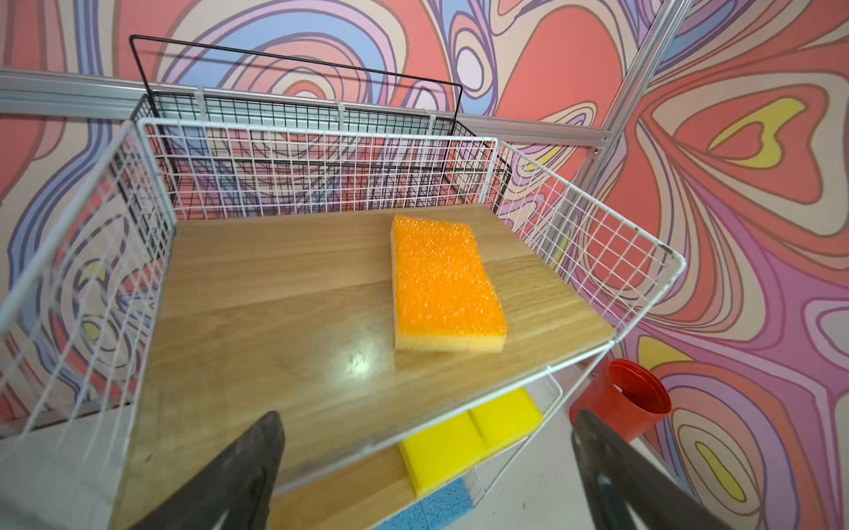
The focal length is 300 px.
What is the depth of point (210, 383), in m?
0.144
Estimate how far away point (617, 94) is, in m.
0.622
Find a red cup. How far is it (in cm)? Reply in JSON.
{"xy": [632, 407], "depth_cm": 50.3}
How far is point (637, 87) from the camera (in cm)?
59.4
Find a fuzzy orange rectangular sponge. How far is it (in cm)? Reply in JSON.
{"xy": [449, 315], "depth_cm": 18.4}
